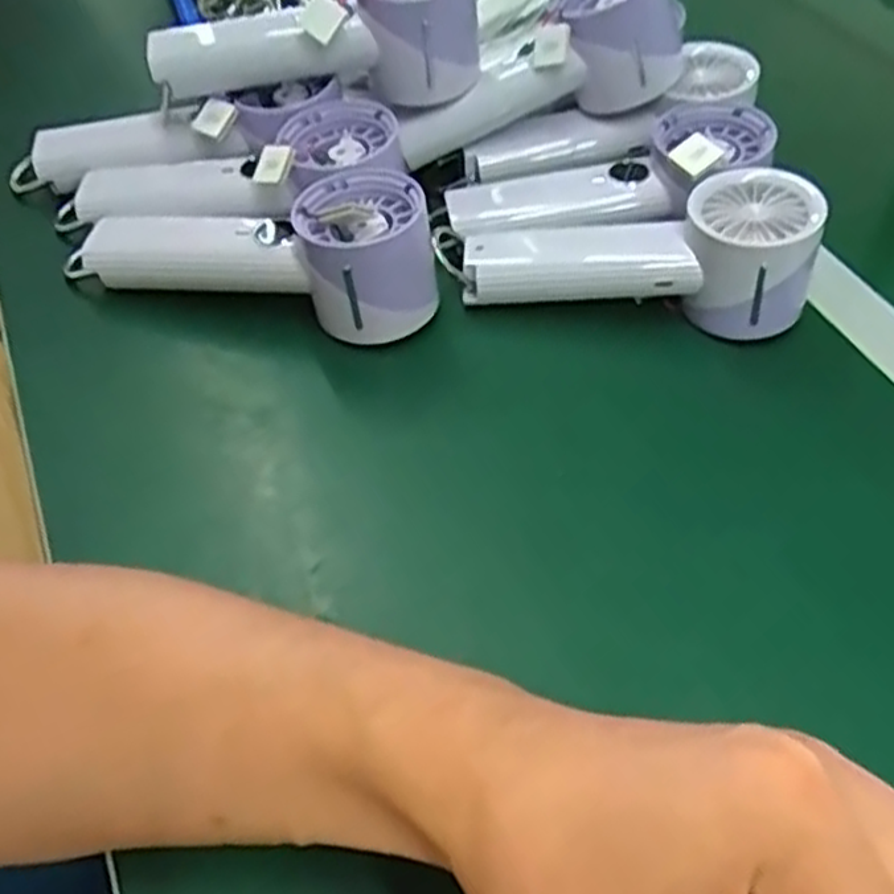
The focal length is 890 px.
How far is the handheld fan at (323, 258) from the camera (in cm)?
44.7
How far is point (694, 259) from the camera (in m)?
0.418
